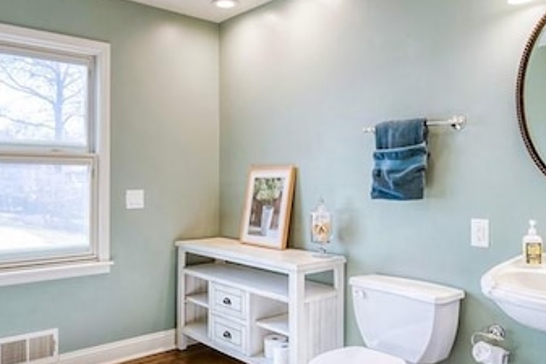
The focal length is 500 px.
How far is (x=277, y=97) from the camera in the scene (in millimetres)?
3325

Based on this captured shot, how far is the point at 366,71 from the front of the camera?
2778 mm

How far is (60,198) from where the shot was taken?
3114mm

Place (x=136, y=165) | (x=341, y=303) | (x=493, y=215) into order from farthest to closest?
(x=136, y=165)
(x=341, y=303)
(x=493, y=215)

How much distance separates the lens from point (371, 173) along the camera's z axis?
272cm

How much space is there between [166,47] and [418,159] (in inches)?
78.8

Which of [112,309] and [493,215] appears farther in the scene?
[112,309]

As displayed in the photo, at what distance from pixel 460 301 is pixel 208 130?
218cm

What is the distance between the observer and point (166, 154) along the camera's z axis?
354 cm

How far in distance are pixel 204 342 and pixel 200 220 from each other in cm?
89

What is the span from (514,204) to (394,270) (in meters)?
0.70

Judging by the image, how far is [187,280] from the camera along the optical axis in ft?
11.6

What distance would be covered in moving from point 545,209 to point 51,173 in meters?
2.69

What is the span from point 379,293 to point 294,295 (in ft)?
1.51

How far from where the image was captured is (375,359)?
7.41 ft

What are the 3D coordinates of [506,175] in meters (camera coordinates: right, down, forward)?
(1.02, -0.03, 2.23)

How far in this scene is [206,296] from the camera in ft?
11.4

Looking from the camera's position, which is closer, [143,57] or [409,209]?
[409,209]

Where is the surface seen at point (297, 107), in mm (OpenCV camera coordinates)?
(152, -474, 3199)

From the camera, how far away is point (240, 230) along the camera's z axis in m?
3.60

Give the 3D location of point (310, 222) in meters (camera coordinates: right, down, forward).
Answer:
(0.23, 0.25, 3.11)

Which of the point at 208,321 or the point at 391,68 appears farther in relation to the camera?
the point at 208,321

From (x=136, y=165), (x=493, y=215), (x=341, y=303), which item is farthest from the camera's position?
(x=136, y=165)
